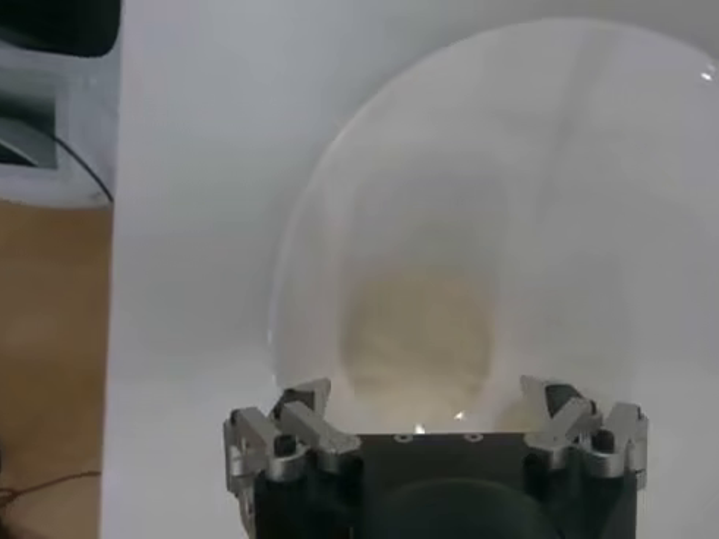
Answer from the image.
Compared to point [576, 85], how much farther from the lens is point [44, 481]?

77.3 centimeters

What is the direct line distance between point [303, 208] and point [103, 150]?

65.6 centimeters

I'd like to know the distance between point [44, 481] and point [46, 511].

6.3 centimeters

Range to point [46, 511]?

101.5 centimeters

